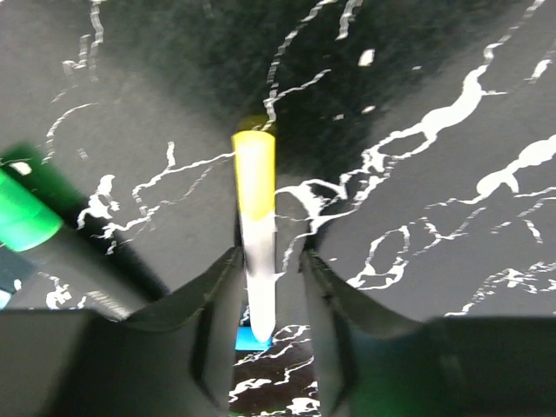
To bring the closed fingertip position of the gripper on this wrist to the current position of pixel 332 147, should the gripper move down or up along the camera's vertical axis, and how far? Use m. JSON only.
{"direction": "up", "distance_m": 0.041}

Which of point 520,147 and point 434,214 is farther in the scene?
point 434,214

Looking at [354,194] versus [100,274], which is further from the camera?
[100,274]

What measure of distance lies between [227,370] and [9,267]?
0.149 meters

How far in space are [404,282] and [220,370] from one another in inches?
3.91

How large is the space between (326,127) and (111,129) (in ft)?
0.240

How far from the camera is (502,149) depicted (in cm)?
10.8

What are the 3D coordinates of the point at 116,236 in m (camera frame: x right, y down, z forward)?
(-0.074, 0.011, 0.154)

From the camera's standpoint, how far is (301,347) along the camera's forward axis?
20.8 centimetres

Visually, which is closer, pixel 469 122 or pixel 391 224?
pixel 469 122

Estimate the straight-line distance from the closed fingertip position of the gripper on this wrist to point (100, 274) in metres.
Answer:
0.081

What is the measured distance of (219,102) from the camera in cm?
10.6

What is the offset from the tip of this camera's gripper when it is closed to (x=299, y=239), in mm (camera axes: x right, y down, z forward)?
(10, -8, -5)

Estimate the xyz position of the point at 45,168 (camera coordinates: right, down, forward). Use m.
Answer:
(-0.091, -0.017, 0.130)

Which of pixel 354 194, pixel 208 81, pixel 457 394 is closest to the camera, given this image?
pixel 457 394

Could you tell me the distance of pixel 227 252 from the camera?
138 millimetres

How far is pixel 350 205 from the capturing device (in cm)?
12.9

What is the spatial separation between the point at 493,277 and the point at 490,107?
0.279 feet

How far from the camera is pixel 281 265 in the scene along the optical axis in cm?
15.7

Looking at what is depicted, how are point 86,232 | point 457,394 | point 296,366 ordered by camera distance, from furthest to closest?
point 296,366, point 86,232, point 457,394

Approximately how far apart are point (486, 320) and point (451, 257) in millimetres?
121

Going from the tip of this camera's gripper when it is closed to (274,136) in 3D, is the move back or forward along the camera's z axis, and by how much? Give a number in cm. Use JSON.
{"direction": "back", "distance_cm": 3.7}

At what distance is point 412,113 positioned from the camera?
0.336ft

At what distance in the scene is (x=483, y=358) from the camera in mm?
31

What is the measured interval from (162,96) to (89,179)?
51 millimetres

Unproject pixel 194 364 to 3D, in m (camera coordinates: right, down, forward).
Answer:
(-0.016, 0.029, 0.063)

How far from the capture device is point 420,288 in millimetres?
159
